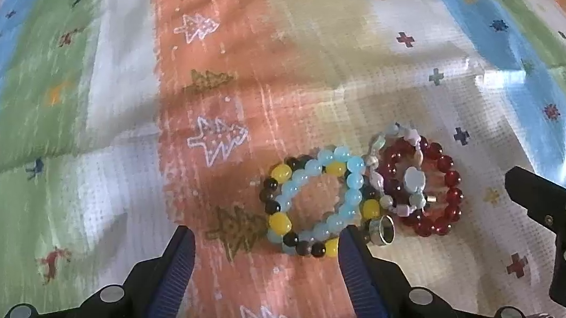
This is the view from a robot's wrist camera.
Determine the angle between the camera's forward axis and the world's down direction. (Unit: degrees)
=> 25
